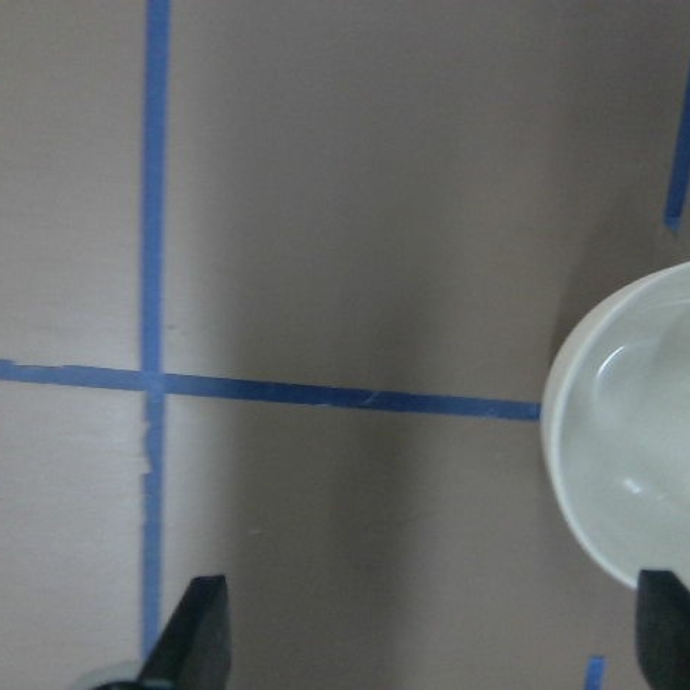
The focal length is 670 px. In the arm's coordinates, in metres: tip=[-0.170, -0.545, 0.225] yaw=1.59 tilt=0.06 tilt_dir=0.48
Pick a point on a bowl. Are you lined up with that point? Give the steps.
Bowl: at (686, 403)
Where the gripper would land: (391, 385)
Gap right in the picture: about 0.164 m
Gap up in the picture: about -0.011 m
Picture right, in the arm's axes = (cos(yaw), sin(yaw)) = (cos(1.59), sin(1.59)) = (-0.019, 1.000)
Picture up, in the arm's axes = (-sin(yaw), cos(yaw)) = (-1.000, -0.019)
Move = gap right * picture right + gap up * picture up = 0.164 * (-0.019, 1.000) + (-0.011) * (-1.000, -0.019) = (0.008, 0.164) m
Target = tip + move = (-0.170, -0.545) + (0.008, 0.164) = (-0.162, -0.381) m
Length of the move = sqrt(0.008^2 + 0.164^2) = 0.164 m
Lined up (within 0.02 m)? 0.164 >= 0.02, so no
